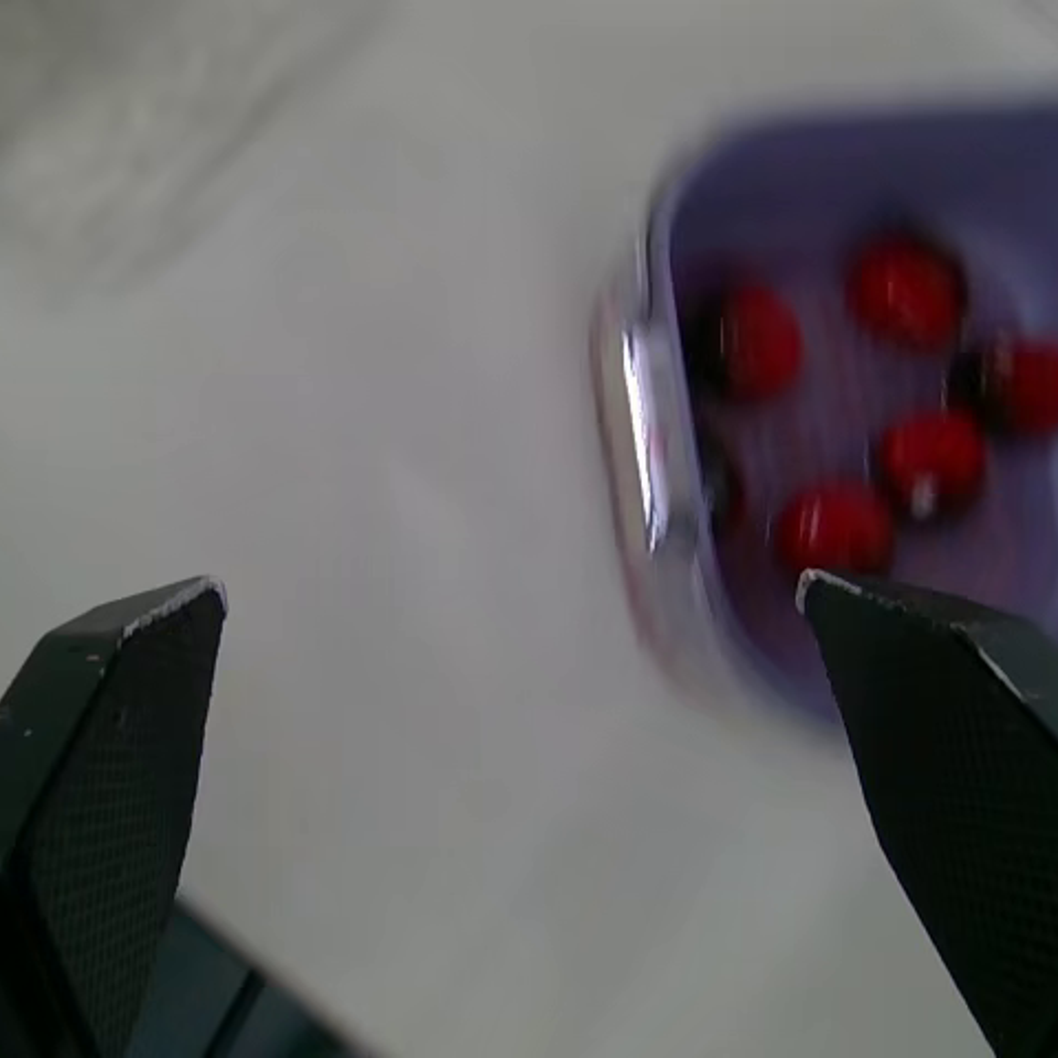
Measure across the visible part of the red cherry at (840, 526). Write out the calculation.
Actual span ≈ 3.2 cm
Opposite edges: (774, 529), (891, 525)
Apparent span = sqrt((891 - 774)^2 + (529 - 525)^2) = 117 px
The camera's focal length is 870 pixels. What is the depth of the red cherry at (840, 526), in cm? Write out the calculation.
Depth = focal length * actual span / apparent span = 870 * 3.2 / 117 = 23.8 cm
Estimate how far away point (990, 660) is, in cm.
7.0
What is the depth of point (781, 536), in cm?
24.0
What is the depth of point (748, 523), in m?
0.24
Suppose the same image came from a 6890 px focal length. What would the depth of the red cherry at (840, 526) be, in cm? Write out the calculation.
Depth = focal length * actual span / apparent span = 6890 * 3.2 / 117 = 188.4 cm
